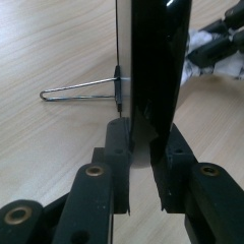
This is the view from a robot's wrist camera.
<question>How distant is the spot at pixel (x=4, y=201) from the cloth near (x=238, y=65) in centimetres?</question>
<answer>23.7 cm</answer>
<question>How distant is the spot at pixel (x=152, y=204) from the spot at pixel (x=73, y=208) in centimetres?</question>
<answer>13.4 cm</answer>
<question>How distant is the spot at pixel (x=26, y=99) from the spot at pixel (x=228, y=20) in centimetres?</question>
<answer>20.7 cm</answer>
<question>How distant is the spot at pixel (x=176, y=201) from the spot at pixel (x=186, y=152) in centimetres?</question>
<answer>1.8 cm</answer>
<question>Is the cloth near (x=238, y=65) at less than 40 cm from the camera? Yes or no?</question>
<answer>yes</answer>
